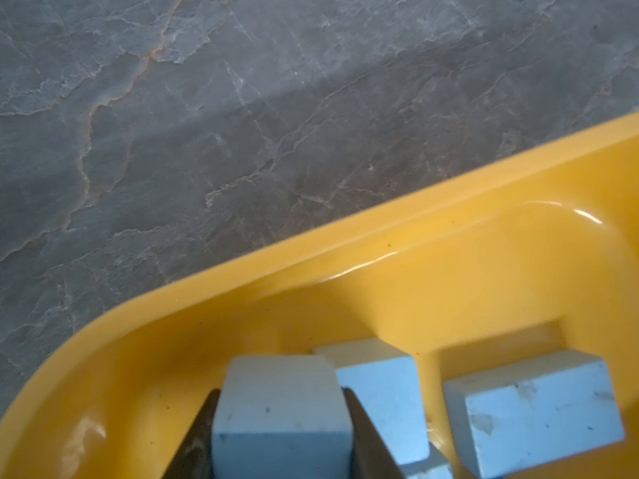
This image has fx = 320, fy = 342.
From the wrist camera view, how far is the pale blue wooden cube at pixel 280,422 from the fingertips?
2.5 centimeters.
